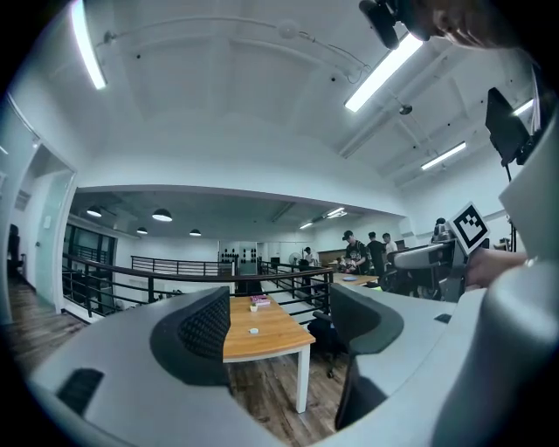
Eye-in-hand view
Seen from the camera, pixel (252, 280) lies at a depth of 5.2ft.
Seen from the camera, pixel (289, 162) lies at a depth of 7.2ft.
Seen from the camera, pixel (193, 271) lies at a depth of 19.8ft.
